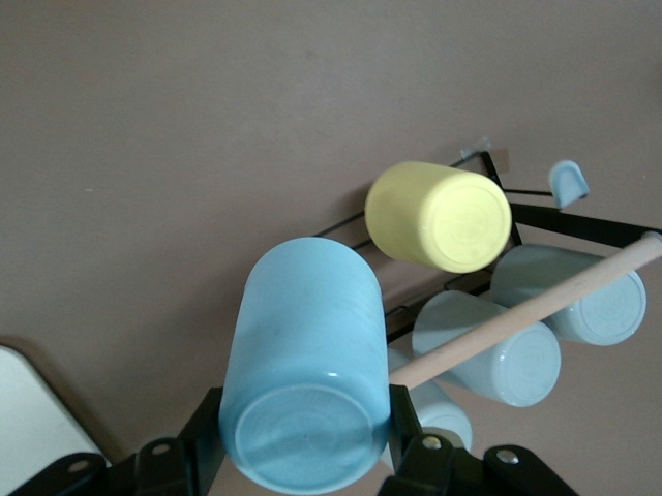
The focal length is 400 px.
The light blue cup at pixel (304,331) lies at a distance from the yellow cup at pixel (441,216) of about 4.6 inches.
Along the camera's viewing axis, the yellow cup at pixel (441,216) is 8.7 inches out.
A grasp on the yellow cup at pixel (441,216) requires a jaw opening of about 2.4 inches.
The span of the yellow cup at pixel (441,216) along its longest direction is 3.9 inches.
